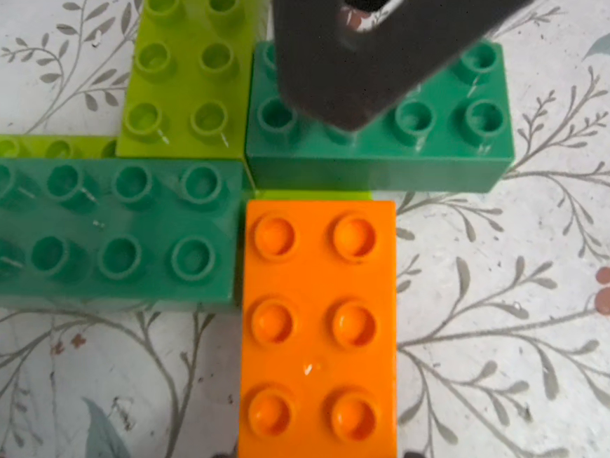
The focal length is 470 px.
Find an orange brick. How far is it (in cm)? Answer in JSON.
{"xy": [317, 360], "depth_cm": 8.6}
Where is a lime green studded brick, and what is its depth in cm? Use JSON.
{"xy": [205, 9], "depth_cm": 11.6}
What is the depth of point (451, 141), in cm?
10.7
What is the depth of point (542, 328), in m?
0.129
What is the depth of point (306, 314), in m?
0.088
